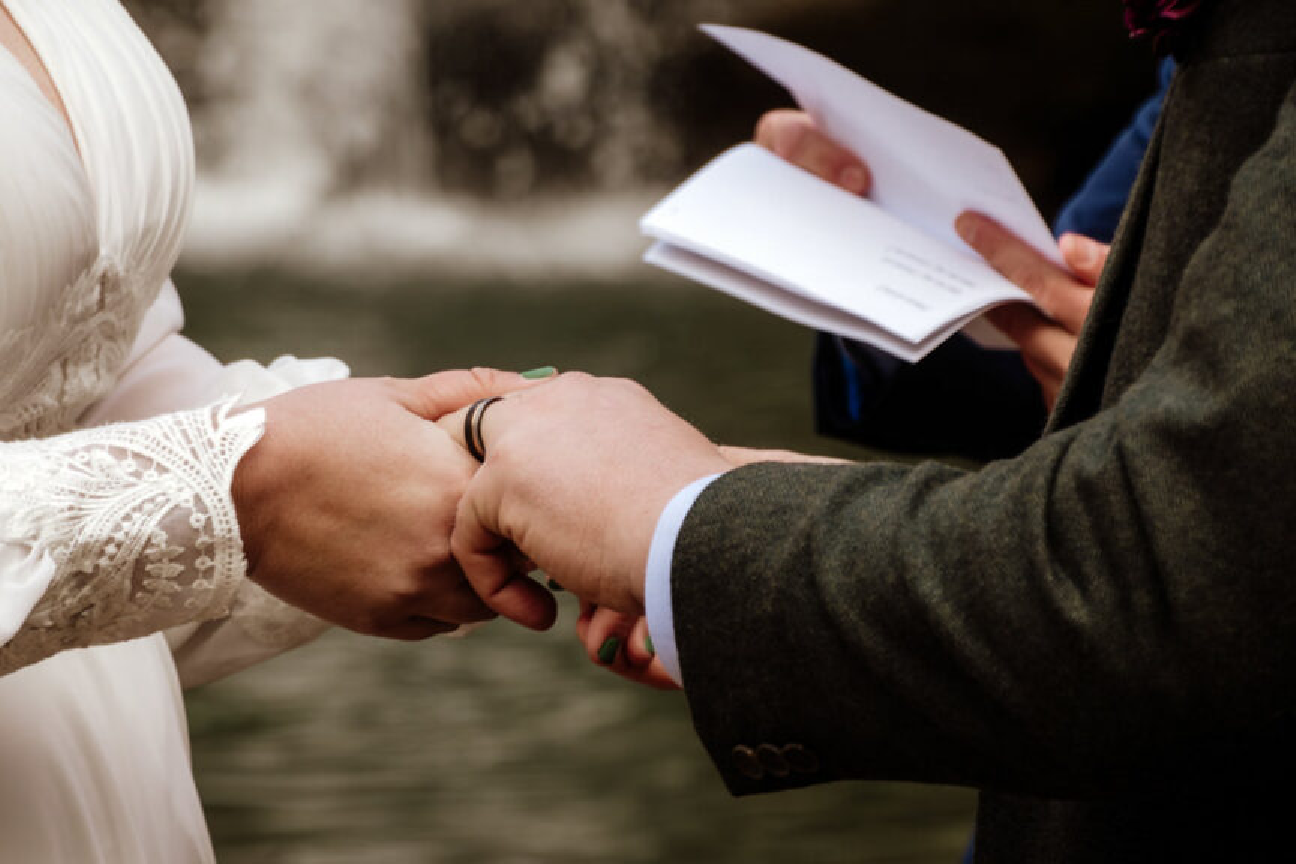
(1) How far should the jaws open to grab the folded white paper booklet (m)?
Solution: approx. 0.120 m
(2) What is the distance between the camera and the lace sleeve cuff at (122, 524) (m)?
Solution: approx. 0.911 m
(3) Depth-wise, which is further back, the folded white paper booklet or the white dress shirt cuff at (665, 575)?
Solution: the folded white paper booklet
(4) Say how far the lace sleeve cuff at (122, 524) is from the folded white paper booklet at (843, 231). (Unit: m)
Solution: approx. 0.408 m
